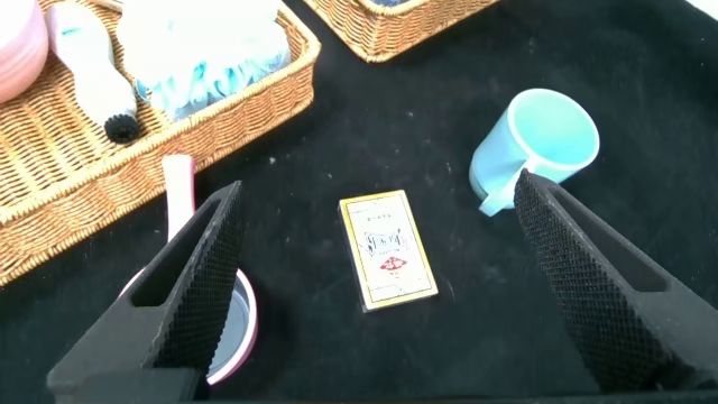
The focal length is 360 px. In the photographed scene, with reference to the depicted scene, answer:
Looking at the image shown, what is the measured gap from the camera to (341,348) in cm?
28.2

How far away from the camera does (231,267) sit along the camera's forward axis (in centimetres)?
10.4

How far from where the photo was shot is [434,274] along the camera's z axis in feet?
1.05

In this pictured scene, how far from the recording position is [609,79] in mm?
471

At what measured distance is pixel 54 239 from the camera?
0.27m

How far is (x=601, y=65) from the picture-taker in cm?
48.0

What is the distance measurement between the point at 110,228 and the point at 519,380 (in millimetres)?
356

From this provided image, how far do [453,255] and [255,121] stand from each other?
0.722 feet

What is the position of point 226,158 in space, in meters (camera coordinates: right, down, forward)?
(-0.120, -0.040, 0.344)

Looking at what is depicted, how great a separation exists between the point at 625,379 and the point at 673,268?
0.39 metres

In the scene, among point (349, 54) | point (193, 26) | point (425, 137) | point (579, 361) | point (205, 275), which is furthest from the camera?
point (349, 54)

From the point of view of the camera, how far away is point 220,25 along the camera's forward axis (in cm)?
27.8

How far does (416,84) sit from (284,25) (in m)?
0.17

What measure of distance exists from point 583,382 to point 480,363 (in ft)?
0.29

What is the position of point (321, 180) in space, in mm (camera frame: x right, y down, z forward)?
(-29, -20, 349)

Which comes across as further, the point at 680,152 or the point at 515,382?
the point at 680,152

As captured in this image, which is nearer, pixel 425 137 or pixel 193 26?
pixel 193 26

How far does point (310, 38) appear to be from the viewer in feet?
1.08

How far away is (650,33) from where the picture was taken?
0.53m

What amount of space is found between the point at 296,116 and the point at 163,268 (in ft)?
1.03

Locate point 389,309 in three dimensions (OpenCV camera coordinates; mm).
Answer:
(31, 90, 301)

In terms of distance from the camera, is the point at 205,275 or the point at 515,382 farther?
the point at 515,382

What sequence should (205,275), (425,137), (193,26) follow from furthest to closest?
1. (425,137)
2. (193,26)
3. (205,275)
